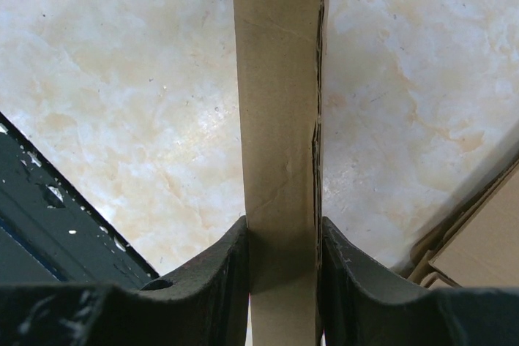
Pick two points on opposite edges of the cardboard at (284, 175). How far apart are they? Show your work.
Physical size ≈ 2.9 cm
Edge pixels: (244, 175), (320, 175)
Size in the image = 320 − 244 = 76 px
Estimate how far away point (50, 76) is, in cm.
23.3
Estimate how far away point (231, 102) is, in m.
0.239
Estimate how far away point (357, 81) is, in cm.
23.6
